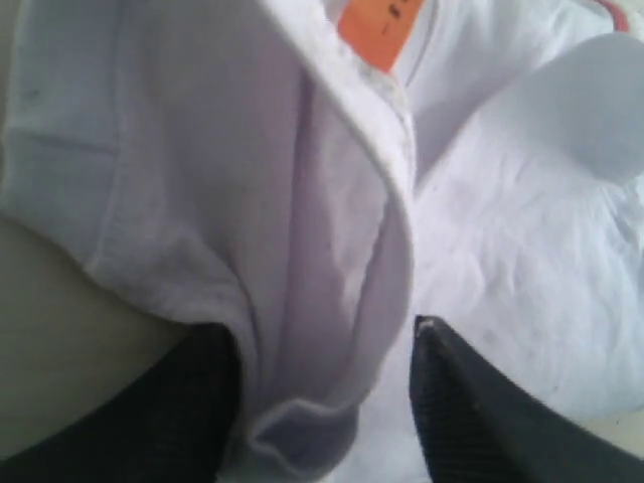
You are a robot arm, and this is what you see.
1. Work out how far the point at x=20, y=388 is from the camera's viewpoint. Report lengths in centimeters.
around 10.2 centimeters
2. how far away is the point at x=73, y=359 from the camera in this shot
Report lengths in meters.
around 0.107 meters
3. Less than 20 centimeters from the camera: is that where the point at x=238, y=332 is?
yes
